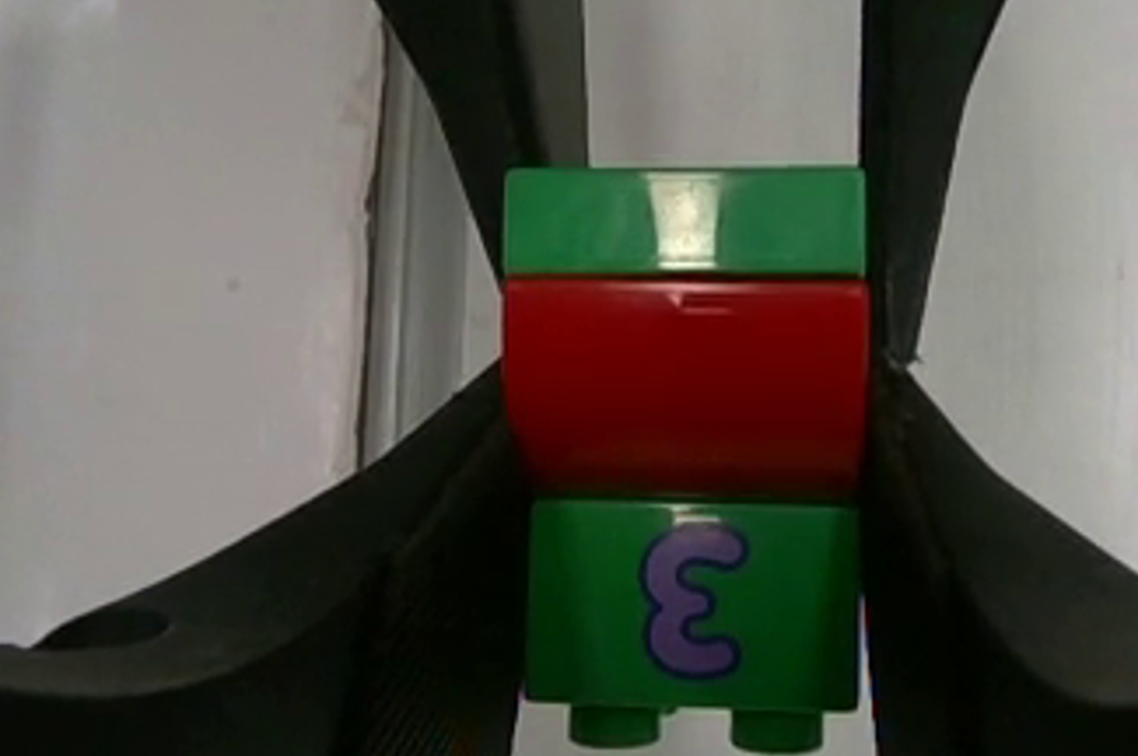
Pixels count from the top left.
**Question:** Taking the top-left corner as the origin, which would have the minimum y pixel coordinate, the glossy red brick located at [684, 386] or the green studded brick located at [663, 603]?
**Answer:** The glossy red brick

**Question:** If the photo were read like a map with north at the top, which of the glossy red brick located at [684, 386] or the green studded brick located at [663, 603] would be further north?
**Answer:** The glossy red brick

